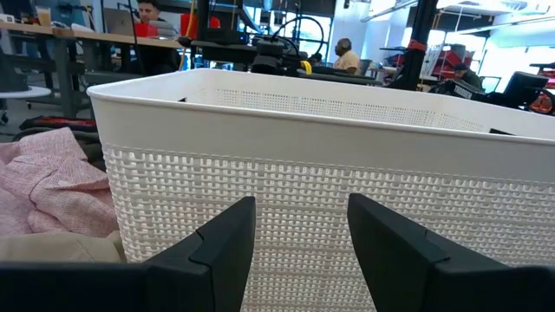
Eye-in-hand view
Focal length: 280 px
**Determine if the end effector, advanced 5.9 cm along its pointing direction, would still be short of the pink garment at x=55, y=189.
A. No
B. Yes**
B. Yes

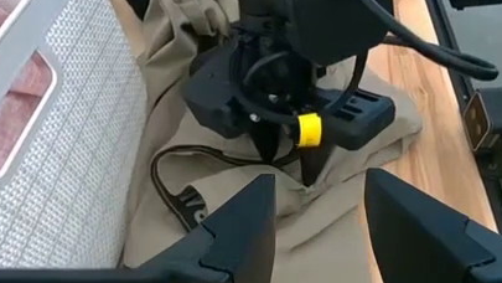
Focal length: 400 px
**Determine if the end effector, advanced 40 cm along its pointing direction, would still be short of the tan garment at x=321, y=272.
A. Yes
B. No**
B. No

